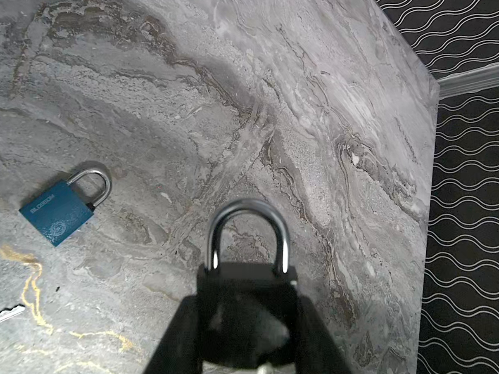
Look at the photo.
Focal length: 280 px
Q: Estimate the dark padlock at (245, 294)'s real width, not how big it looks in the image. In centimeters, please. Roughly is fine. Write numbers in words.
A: Three centimetres
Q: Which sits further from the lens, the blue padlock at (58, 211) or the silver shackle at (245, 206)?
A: The blue padlock
